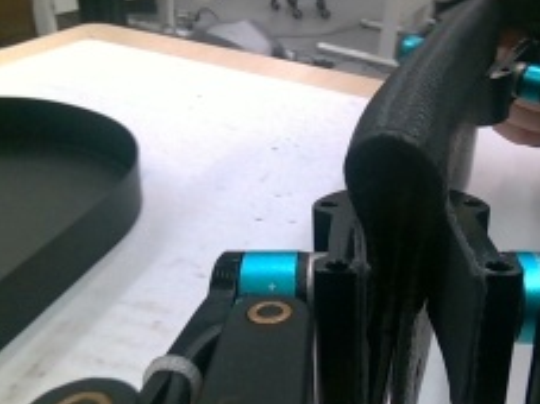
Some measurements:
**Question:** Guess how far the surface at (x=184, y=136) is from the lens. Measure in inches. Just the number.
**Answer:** 15.1

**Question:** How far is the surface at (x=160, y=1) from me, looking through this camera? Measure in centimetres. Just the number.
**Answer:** 268.2

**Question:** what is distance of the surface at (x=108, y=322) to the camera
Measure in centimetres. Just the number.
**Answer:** 22.9

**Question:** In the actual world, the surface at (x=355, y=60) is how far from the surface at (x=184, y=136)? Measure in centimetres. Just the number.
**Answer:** 242.4

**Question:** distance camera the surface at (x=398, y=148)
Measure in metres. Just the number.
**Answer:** 0.081

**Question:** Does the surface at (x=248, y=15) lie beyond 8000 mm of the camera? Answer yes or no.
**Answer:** no

